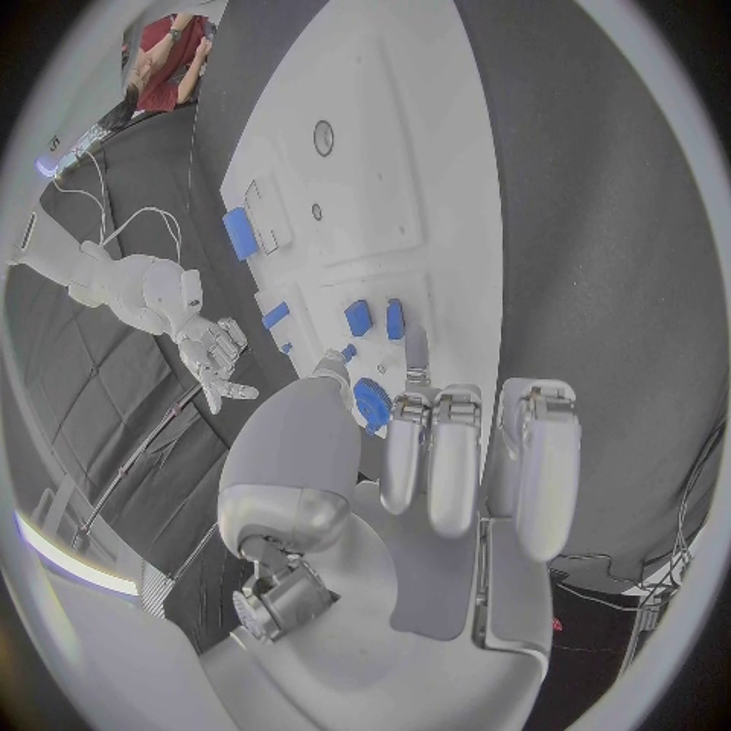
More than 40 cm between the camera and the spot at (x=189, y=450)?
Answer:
Yes.
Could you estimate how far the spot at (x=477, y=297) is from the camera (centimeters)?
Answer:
It's 12.2 cm away.
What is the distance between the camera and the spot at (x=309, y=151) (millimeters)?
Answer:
The depth is 128 mm.
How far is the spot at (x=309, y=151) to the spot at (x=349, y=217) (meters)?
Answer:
I'd say 0.059 m.
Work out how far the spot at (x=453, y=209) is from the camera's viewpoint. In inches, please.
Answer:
Close to 4.1 in.
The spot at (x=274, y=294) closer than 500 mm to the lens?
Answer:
Yes.
